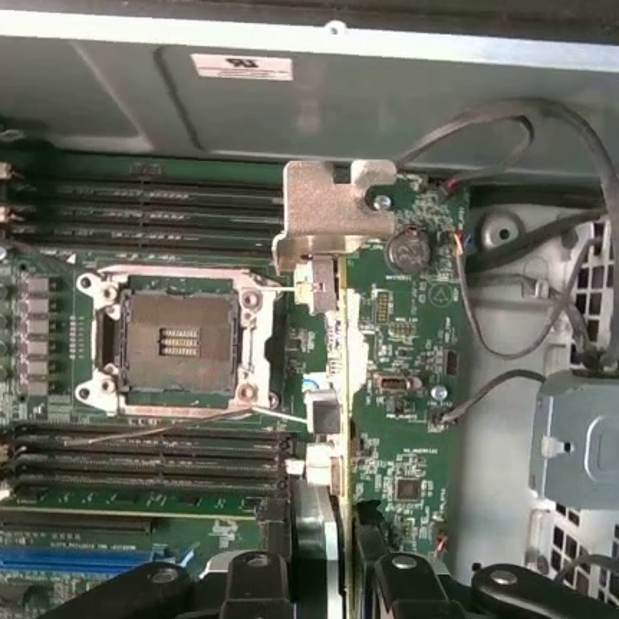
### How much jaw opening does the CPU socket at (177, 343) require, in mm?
Approximately 85 mm.

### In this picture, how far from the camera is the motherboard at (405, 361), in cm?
Approximately 29.1 cm.

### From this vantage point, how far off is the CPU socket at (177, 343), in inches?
Approximately 11.2 in.

